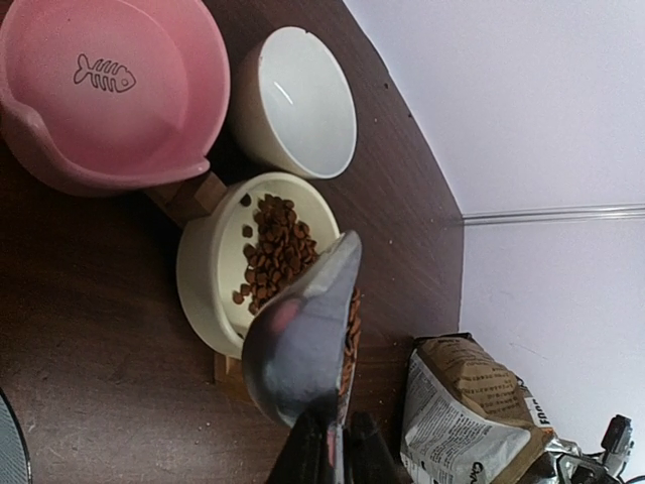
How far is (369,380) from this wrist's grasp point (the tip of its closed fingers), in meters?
0.346

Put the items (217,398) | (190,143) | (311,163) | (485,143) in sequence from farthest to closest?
(485,143), (311,163), (217,398), (190,143)

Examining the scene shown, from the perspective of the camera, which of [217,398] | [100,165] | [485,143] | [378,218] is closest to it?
[100,165]

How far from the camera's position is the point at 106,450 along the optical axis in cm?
14.5

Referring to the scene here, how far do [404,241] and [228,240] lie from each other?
37.8cm

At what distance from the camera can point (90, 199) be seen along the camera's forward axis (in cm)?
15.4

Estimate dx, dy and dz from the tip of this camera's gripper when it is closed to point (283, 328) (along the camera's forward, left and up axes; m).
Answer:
(0.006, 0.015, 0.030)

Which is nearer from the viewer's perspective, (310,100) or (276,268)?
(276,268)

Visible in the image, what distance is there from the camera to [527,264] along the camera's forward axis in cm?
88.5

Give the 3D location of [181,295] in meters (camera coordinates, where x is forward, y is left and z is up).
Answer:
(0.185, 0.088, -0.026)

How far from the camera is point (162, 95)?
163mm

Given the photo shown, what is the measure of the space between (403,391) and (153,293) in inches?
17.75

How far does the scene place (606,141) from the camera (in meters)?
0.565

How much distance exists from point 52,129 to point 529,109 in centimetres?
72.7

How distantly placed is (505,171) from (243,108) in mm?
763

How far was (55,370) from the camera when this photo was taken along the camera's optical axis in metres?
0.130

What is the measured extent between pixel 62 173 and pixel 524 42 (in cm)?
62.2

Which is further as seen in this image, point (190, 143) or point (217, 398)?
point (217, 398)

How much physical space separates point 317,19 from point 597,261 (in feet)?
3.066

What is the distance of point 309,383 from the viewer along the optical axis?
0.091 metres

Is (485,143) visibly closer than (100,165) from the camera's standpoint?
No

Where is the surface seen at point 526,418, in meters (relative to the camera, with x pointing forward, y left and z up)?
(0.354, -0.252, -0.215)

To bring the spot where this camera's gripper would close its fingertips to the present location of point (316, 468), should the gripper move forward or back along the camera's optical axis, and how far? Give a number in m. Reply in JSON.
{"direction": "back", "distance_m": 0.026}

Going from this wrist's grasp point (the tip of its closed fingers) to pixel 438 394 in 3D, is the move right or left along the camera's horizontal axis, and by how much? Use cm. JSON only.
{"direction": "right", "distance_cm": 14.6}

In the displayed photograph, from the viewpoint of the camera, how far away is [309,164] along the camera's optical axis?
0.249m

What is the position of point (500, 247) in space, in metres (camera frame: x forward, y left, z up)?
(0.947, -0.514, 0.014)

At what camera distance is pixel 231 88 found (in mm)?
200
